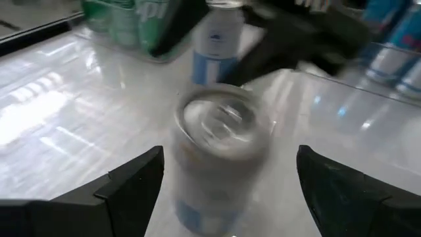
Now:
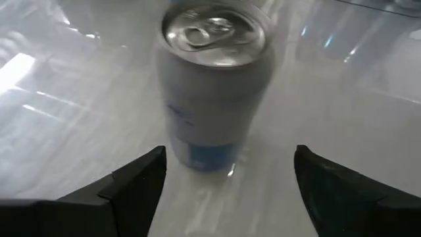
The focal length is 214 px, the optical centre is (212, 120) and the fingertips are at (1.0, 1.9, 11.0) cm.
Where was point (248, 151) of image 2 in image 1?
[248, 221]
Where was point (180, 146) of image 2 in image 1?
[183, 210]
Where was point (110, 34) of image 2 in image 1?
[135, 86]
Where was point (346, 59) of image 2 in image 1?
[360, 130]
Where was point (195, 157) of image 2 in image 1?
[197, 222]
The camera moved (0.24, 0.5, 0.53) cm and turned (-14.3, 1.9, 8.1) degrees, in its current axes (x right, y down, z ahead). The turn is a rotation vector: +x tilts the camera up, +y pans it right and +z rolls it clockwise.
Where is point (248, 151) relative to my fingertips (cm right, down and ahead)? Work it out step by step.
Match in image 1: (248, 221)
Lens distortion: small
Without the rotation = (248, 221) rotated by (14.3, -1.9, -8.1) degrees = (247, 156)
Parallax in y = 156 - 151 = 5 px, too small to triangulate
Depth ≈ 21.0 cm
Right of the camera = (x - centre x) · depth / focal length = (248 - 212) · 21.0 / 214 = 3.5 cm
Down from the camera = (y - centre y) · depth / focal length = (151 - 120) · 21.0 / 214 = 3.0 cm
Offset = (right, down, depth) - fingertips = (3.5, 3.0, 21.0) - (1.0, 1.9, 11.0) = (2.5, 1.1, 10.0) cm
Between the fingers? no
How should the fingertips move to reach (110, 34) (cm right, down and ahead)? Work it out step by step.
Match in image 1: (135, 86)
Lens distortion: small
Without the rotation = (135, 86) rotated by (14.3, -1.9, -8.1) degrees = (113, 40)
Parallax in y = 40 - 34 = 6 px, too small to triangulate
Depth ≈ 28.1 cm
Right of the camera ≈ -13.5 cm
Down from the camera ≈ -11.4 cm
Offset = (right, down, depth) - fingertips = (-13.5, -11.4, 28.1) - (1.0, 1.9, 11.0) = (-14.5, -13.3, 17.1) cm
Between the fingers? no
